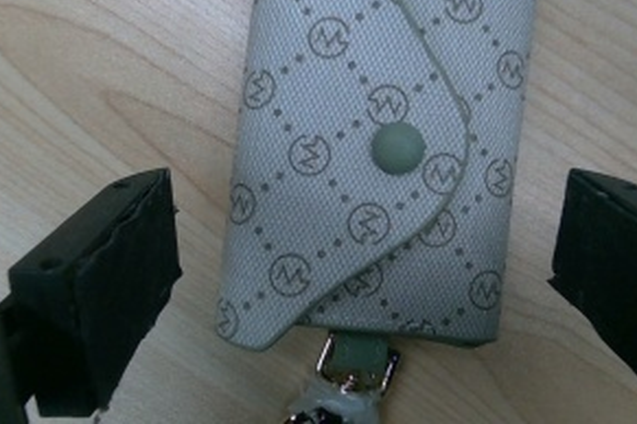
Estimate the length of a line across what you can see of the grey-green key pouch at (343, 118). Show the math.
Physical size ≈ 6.0 cm
Edge pixels: (239, 106), (517, 139)
Size in the image = √((517 - 239)² + (139 - 106)²) = 280 px
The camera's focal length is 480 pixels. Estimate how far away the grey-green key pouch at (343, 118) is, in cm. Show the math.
Depth = focal length × physical size / size in the image = 480 × 6.0 / 280 = 10.3 cm
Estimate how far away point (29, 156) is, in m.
0.118
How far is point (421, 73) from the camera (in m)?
0.097
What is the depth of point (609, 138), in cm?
12.3
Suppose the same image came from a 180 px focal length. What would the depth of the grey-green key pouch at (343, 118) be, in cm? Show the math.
Depth = focal length × physical size / size in the image = 180 × 6.0 / 280 = 3.9 cm
